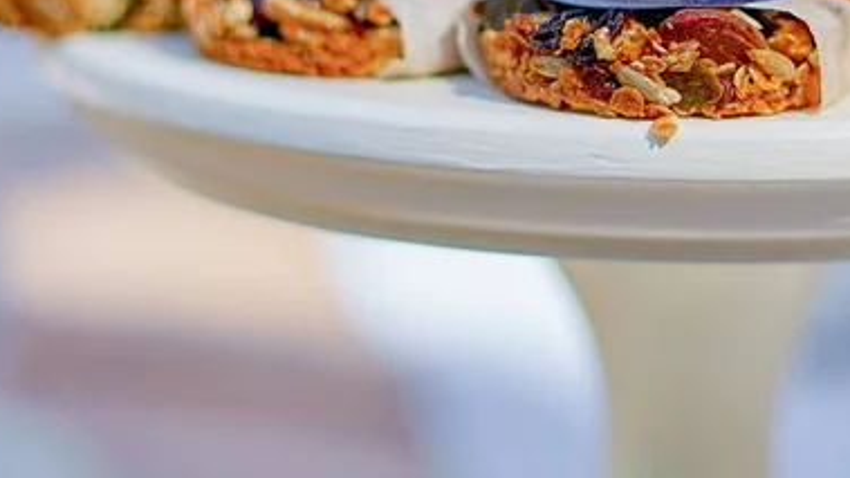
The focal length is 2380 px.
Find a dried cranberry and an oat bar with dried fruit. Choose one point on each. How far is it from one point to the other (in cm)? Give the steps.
Dried cranberry: at (712, 34), depth ≈ 42.1 cm
Oat bar with dried fruit: at (669, 46), depth ≈ 42.0 cm
Offset across the image ≈ 0.8 cm
Depth offset = 42.1 - 42.0 = 0.1 cm
Straight-line distance = √(offset across the image² + depth offset²) = √(0.8² + 0.1²) = 0.8 cm
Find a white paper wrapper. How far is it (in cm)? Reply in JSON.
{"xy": [817, 10], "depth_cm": 43.1}
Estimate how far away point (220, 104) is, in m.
0.434
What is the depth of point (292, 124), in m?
0.424
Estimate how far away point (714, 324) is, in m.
0.527
